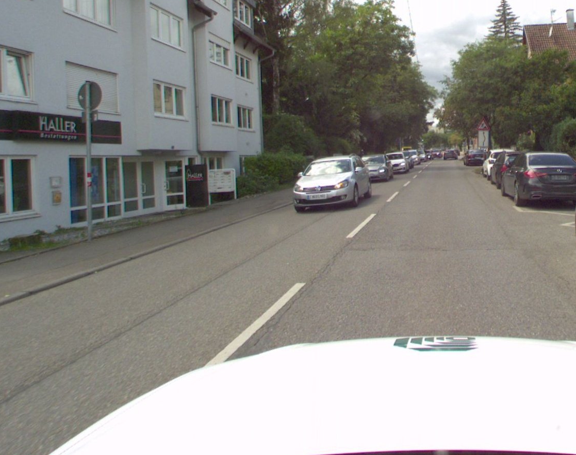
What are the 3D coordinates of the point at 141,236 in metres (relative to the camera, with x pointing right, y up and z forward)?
(-2.90, -0.10, 11.97)

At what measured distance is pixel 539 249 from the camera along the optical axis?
6.93 m

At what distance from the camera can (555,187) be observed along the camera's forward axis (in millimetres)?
10887

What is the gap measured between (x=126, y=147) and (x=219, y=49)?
7.83 metres

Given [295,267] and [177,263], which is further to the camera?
[177,263]

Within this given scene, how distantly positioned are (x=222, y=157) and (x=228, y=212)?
30.9 feet

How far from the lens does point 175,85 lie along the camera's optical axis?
64.7 ft

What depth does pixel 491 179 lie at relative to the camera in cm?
1995

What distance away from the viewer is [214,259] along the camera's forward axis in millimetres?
8448

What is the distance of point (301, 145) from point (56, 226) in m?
17.3

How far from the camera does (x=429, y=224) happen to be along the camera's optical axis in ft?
32.3

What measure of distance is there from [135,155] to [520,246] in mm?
14261

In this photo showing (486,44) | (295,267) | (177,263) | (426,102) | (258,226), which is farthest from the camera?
(426,102)

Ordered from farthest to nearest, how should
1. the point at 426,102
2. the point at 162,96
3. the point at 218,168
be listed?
the point at 426,102 → the point at 218,168 → the point at 162,96

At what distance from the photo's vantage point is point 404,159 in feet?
108

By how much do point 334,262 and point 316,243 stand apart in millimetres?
1748

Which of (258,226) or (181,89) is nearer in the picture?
(258,226)

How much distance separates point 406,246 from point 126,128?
41.8ft

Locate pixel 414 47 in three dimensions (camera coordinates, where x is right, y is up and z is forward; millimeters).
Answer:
(9933, 14153, 37912)

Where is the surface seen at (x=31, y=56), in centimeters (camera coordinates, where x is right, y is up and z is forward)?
(-623, 436, 1440)

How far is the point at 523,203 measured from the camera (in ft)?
39.1

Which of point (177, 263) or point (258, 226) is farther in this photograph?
point (258, 226)

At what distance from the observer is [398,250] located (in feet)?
24.7
